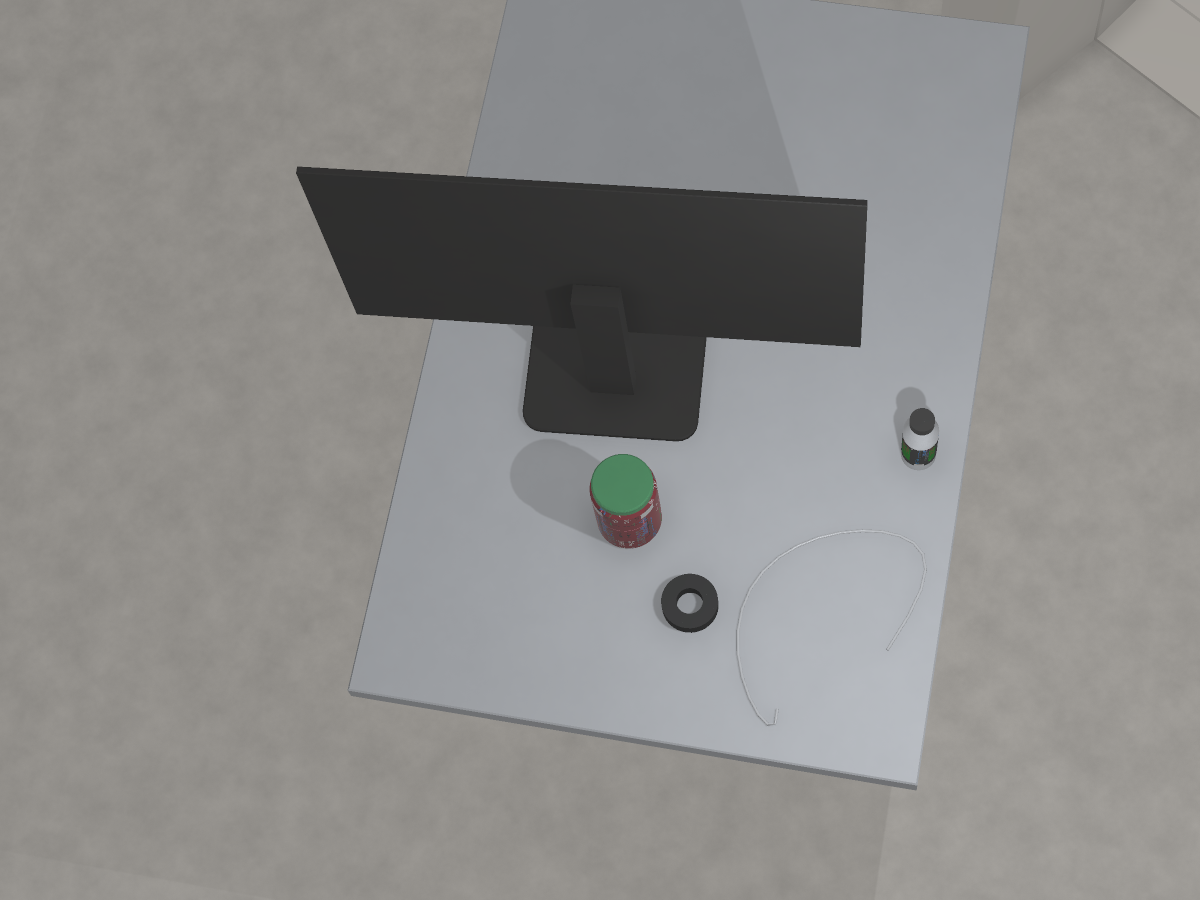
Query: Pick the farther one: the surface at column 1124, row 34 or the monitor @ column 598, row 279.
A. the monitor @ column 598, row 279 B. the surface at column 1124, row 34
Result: B. the surface at column 1124, row 34
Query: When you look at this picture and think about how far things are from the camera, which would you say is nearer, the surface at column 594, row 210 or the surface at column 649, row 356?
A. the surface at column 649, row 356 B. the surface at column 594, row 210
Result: B. the surface at column 594, row 210
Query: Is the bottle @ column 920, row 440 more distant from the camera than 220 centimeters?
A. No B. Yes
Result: B. Yes
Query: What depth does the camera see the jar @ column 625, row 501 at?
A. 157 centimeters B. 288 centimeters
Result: B. 288 centimeters
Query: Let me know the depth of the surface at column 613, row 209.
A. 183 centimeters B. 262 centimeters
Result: B. 262 centimeters
